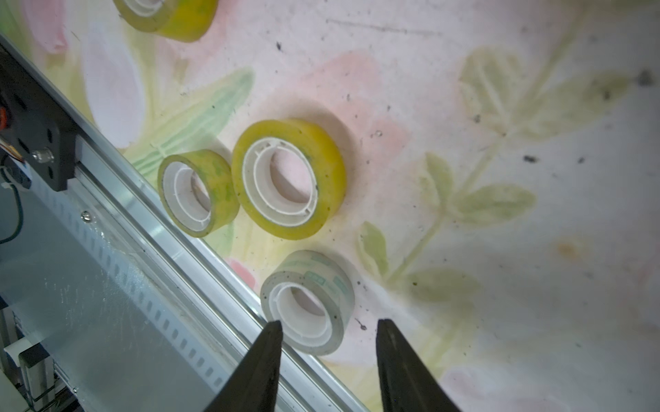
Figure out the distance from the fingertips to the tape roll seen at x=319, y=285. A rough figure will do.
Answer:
Something like 2 centimetres.
